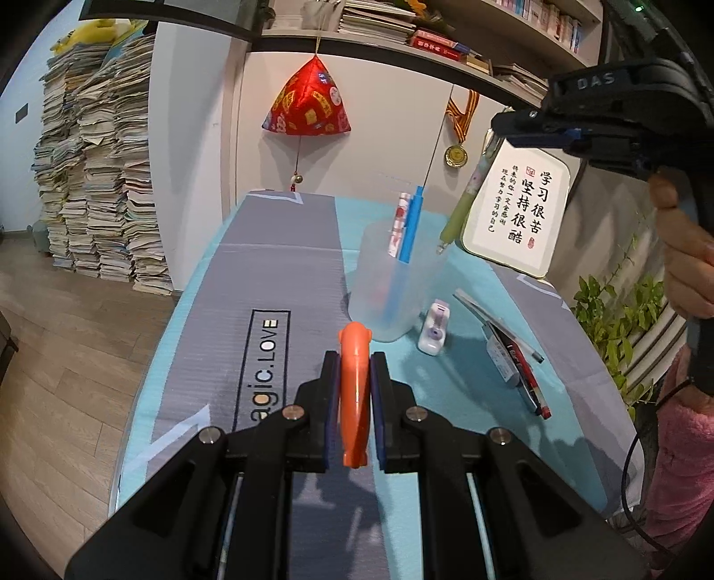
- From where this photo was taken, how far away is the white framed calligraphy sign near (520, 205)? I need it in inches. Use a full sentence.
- The range from the camera to the white framed calligraphy sign near (520, 205) is 16.2 inches.
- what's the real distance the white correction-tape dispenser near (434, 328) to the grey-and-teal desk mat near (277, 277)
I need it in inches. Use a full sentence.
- A straight line from the white correction-tape dispenser near (434, 328) to the grey-and-teal desk mat near (277, 277) would be 7.2 inches long.
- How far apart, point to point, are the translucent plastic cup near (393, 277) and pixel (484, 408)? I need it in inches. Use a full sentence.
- Measured point to point, the translucent plastic cup near (393, 277) and pixel (484, 408) are 6.0 inches apart.
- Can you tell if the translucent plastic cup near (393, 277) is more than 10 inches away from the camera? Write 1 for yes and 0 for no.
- 0
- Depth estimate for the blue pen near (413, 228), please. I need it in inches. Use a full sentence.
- The camera sees the blue pen near (413, 228) at a depth of 9.8 inches.
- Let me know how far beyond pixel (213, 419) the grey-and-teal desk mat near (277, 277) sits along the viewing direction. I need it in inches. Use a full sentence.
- Seen from the camera, the grey-and-teal desk mat near (277, 277) lies further off than pixel (213, 419) by about 5.4 inches.
